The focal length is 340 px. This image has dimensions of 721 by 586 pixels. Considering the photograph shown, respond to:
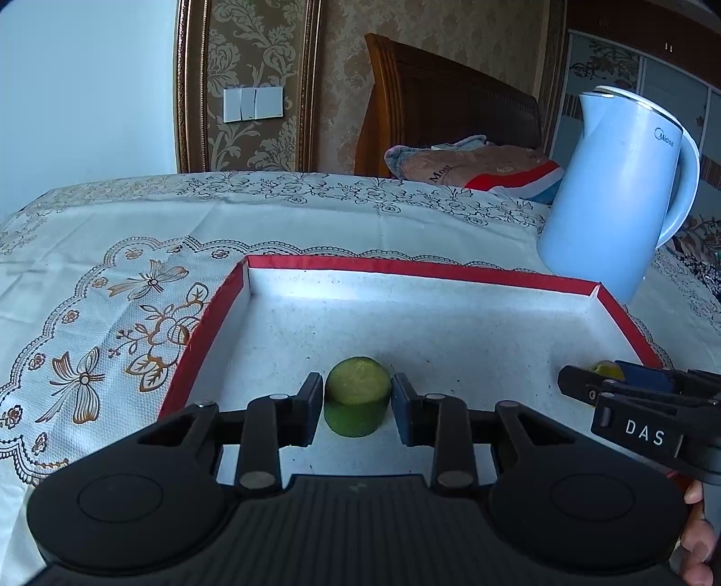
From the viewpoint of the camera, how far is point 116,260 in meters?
0.281

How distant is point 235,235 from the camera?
1.092 ft

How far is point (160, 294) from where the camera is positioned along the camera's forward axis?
24.5 cm

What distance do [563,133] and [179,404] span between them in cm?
385.9

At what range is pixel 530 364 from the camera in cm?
21.7

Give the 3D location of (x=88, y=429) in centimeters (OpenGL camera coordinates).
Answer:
(-15.6, -7.5, -14.0)

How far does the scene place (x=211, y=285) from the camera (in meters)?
0.263

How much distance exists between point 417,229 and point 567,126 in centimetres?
355.8

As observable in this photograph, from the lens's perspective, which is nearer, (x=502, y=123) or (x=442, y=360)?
(x=442, y=360)

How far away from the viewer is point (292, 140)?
89.7 cm

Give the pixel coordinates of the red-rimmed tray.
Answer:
(419, 269)

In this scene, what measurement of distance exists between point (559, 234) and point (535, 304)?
0.131 meters

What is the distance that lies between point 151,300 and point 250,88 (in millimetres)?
734

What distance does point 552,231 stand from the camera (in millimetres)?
344

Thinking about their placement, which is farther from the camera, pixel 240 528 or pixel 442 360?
pixel 442 360

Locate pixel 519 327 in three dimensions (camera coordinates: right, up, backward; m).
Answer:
(0.129, -0.021, -0.247)

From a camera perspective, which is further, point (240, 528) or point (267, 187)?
point (267, 187)

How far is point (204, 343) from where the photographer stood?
0.581 ft
